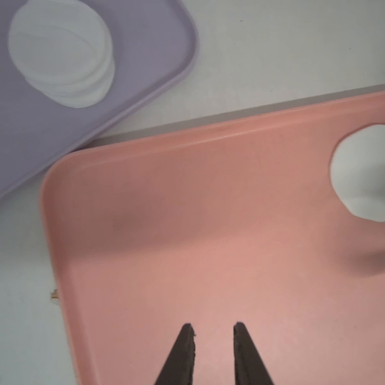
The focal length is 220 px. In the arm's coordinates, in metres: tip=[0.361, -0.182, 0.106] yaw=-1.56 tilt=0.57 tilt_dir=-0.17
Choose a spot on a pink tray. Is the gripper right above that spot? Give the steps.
Pink tray: at (211, 200)
Where the gripper would land: (184, 274)
Error right in the image ≈ 0.023 m
Error up in the image ≈ 0.059 m
Image right, in the arm's axes = (cos(yaw), sin(yaw)) = (cos(-1.56), sin(-1.56)) = (0.011, -1.000)
Image up, in the arm's axes = (-sin(yaw), cos(yaw)) = (1.000, 0.011)
Move = error right × image right + error up × image up = 0.023 × (0.011, -1.000) + 0.059 × (1.000, 0.011) = (0.059, -0.022) m
Goal = tip + move = (0.361, -0.182) + (0.059, -0.022) = (0.420, -0.204) m
Distance to move = √(0.059² + (-0.022)²) = 0.063 m
Lined up (within 0.02 m)? 0.063 ≥ 0.02, so no
